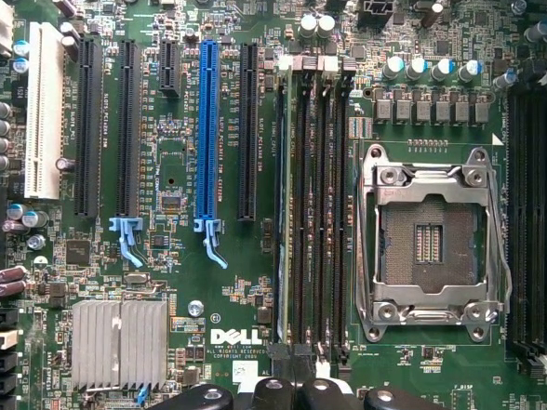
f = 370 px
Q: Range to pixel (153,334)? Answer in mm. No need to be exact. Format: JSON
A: {"value_mm": 182}
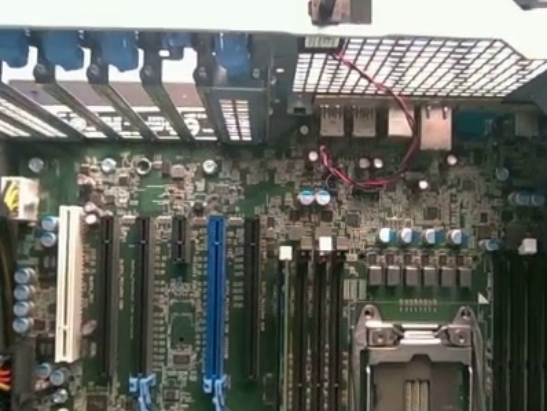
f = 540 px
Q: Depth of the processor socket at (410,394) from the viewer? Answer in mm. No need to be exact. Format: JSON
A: {"value_mm": 308}
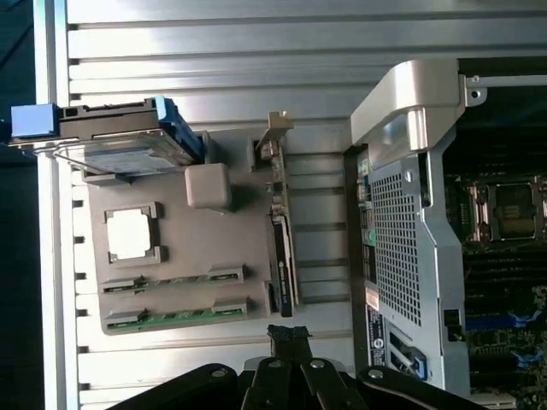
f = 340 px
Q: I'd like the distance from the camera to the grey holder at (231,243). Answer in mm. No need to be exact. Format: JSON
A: {"value_mm": 363}
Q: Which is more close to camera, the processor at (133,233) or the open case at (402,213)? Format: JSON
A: {"value": "open case"}
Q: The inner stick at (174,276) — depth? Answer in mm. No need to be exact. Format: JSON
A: {"value_mm": 360}
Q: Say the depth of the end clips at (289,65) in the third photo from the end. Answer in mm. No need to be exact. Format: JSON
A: {"value_mm": 178}
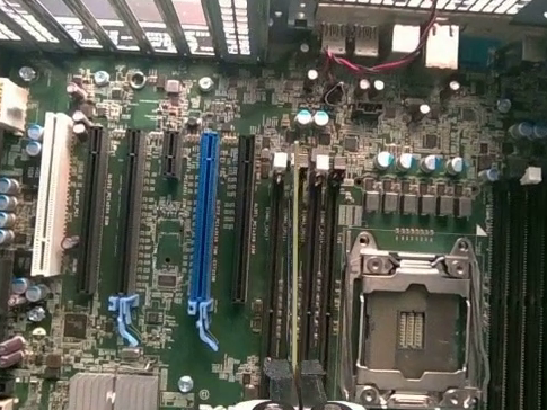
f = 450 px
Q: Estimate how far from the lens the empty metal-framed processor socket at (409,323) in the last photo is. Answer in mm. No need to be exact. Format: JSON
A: {"value_mm": 243}
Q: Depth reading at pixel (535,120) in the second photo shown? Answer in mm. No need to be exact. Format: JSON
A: {"value_mm": 303}
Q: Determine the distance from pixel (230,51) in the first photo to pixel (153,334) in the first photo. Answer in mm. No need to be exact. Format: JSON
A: {"value_mm": 153}
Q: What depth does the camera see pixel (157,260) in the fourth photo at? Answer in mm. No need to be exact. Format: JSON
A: {"value_mm": 243}
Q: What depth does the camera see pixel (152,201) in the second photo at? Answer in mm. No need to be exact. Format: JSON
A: {"value_mm": 318}
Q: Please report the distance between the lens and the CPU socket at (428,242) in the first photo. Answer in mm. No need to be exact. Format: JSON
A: {"value_mm": 194}
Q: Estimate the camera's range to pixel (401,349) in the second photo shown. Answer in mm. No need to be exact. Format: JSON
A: {"value_mm": 304}
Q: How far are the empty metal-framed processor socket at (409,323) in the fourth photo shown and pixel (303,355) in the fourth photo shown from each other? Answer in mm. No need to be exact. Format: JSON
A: {"value_mm": 61}
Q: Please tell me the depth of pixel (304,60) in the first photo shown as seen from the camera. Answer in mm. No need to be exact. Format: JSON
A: {"value_mm": 181}
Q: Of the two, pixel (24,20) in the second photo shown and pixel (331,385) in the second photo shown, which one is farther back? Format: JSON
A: {"value": "pixel (331,385) in the second photo shown"}
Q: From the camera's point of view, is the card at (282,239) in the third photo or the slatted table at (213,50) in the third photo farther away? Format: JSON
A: {"value": "slatted table"}
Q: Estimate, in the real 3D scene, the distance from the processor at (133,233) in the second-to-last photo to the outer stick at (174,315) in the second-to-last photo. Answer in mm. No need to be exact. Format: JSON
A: {"value_mm": 95}
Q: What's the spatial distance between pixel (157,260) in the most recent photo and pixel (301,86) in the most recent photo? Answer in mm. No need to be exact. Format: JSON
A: {"value_mm": 126}
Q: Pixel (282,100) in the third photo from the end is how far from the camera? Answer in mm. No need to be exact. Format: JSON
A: {"value_mm": 299}
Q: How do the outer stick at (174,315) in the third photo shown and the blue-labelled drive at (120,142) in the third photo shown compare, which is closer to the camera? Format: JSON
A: {"value": "blue-labelled drive"}
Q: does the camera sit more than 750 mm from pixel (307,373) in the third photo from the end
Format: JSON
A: {"value": false}
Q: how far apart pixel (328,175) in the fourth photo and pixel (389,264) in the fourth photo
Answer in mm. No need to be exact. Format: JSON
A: {"value_mm": 60}
